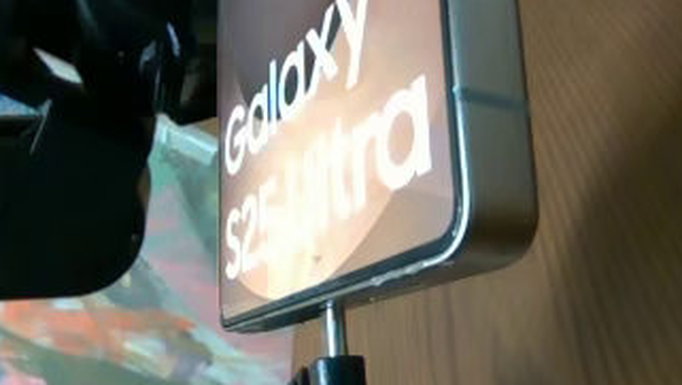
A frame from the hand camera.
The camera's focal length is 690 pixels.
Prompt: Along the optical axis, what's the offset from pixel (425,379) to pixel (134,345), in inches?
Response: 25.5 inches

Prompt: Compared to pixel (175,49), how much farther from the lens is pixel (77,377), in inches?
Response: 34.1 inches

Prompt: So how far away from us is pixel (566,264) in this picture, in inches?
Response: 12.5 inches

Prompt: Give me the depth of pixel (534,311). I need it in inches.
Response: 12.6 inches

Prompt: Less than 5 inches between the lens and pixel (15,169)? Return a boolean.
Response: False

